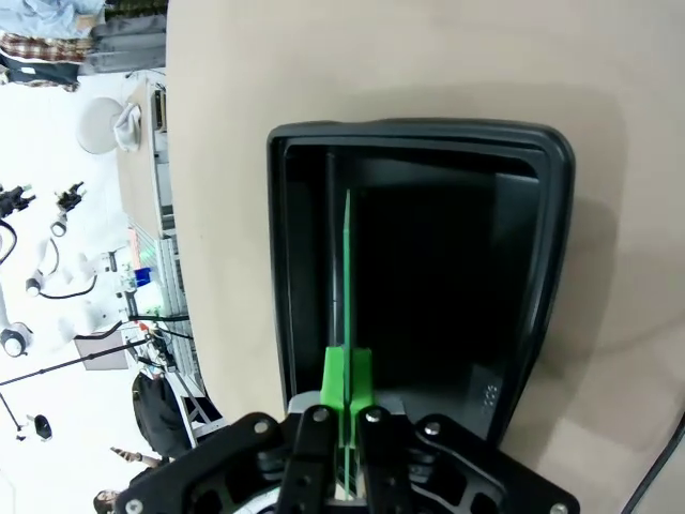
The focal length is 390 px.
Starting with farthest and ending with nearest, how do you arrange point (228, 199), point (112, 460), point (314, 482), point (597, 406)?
point (112, 460), point (228, 199), point (597, 406), point (314, 482)

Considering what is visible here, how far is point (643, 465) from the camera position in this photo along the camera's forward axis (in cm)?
9.1

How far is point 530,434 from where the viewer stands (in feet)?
0.430

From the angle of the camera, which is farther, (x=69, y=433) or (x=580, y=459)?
(x=69, y=433)

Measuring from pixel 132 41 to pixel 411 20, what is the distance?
225.0cm

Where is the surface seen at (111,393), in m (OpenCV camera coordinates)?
(-1.698, 0.934, 2.363)

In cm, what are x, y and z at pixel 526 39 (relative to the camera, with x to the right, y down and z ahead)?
(6.0, -7.5, 9.9)

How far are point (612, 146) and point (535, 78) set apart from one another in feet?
0.109

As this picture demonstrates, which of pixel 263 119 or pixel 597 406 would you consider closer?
pixel 597 406

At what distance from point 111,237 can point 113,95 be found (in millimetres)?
1070

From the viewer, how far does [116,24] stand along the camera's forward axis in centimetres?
150.1

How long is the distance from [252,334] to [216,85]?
8.71 inches

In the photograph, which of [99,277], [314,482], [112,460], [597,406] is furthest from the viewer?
[112,460]

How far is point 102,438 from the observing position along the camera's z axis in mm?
2286

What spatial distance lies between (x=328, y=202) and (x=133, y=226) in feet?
6.625

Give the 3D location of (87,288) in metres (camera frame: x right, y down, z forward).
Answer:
(-1.572, 0.134, 1.997)

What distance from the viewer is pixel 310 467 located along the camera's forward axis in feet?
0.276

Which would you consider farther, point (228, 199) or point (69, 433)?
point (69, 433)

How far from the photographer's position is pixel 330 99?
0.182 m

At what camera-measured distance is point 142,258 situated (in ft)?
5.708

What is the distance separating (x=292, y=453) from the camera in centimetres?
9.0

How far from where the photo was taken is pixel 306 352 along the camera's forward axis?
0.215m

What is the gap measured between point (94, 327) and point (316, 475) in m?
1.550
